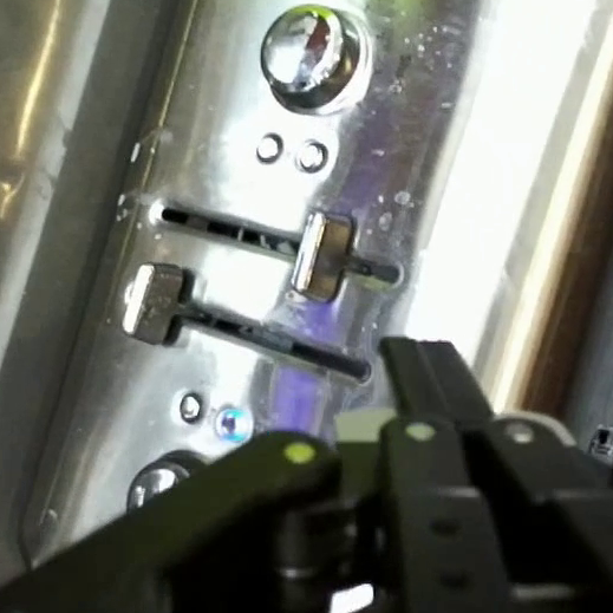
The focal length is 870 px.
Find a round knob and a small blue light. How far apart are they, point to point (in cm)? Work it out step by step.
Round knob: at (311, 46), depth ~ 29.8 cm
Small blue light: at (233, 422), depth ~ 30.6 cm
Difference in the image plane ~ 13.3 cm
Depth difference = 30.6 - 29.8 = 0.8 cm
Total distance = sqrt(difference in the image plane**2 + depth difference**2) = sqrt(13.3**2 + 0.8**2) = 13.3 cm
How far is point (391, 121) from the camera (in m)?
0.291
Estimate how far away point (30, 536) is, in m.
0.353
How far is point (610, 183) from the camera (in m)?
0.283
